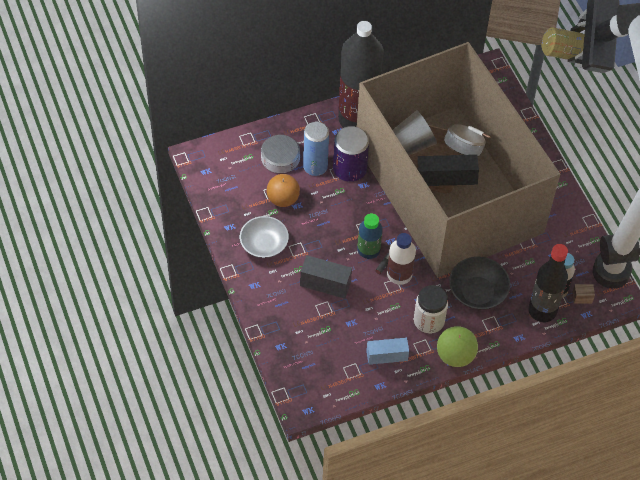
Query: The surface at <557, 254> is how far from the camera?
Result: 2.94 m
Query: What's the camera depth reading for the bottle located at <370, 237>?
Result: 3.13 m
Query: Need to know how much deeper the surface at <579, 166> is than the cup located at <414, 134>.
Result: 1.21 m
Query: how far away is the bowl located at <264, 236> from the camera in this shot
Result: 3.22 m
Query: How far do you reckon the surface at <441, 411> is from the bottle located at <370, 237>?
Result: 0.60 m
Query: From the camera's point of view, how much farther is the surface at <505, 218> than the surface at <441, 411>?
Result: 0.47 m
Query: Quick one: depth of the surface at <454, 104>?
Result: 3.41 m
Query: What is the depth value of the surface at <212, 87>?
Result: 3.37 m
